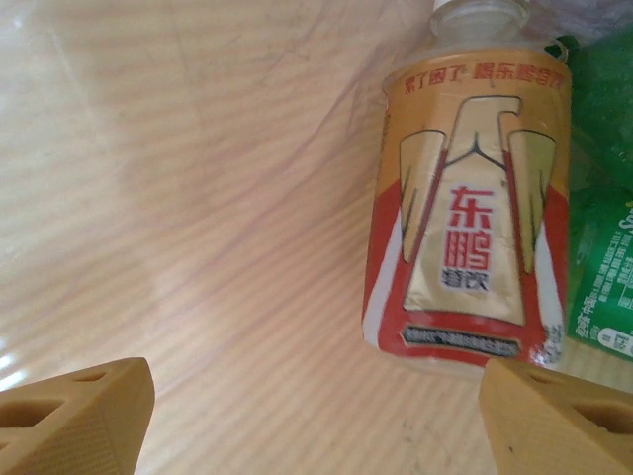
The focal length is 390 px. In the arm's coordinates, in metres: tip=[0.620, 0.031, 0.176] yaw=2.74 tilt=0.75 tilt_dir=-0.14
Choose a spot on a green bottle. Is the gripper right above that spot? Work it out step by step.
Green bottle: pixel (603, 198)
Where the gripper would land: (401, 292)
Gap right in the picture ≈ 0.033 m
Gap up in the picture ≈ 0.013 m
Picture right, in the arm's axes = (cos(yaw), sin(yaw)) = (cos(2.74), sin(2.74)) = (-0.920, 0.391)
Picture up, in the arm's axes = (-sin(yaw), cos(yaw)) = (-0.391, -0.920)
Move = gap right × picture right + gap up × picture up = 0.033 × (-0.920, 0.391) + 0.013 × (-0.391, -0.920) = (-0.035, 0.001) m
New position = tip + move = (0.620, 0.031) + (-0.035, 0.001) = (0.585, 0.032) m
Distance to move = √((-0.035)² + 0.001²) = 0.035 m
Lined up (within 0.02 m)? 0.035 ≥ 0.02, so no
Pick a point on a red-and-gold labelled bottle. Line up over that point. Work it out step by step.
Red-and-gold labelled bottle: pixel (465, 217)
Where the gripper would land: (401, 292)
Gap right in the picture ≈ 0.007 m
Gap up in the picture ≈ 0.022 m
Picture right, in the arm's axes = (cos(yaw), sin(yaw)) = (cos(2.74), sin(2.74)) = (-0.920, 0.391)
Picture up, in the arm's axes = (-sin(yaw), cos(yaw)) = (-0.391, -0.920)
Move = gap right × picture right + gap up × picture up = 0.007 × (-0.920, 0.391) + 0.022 × (-0.391, -0.920) = (-0.015, -0.018) m
New position = tip + move = (0.620, 0.031) + (-0.015, -0.018) = (0.605, 0.013) m
Distance to move = √((-0.015)² + (-0.018)²) = 0.023 m
Lined up before the move (within 0.02 m)? 0.023 ≥ 0.02, so no
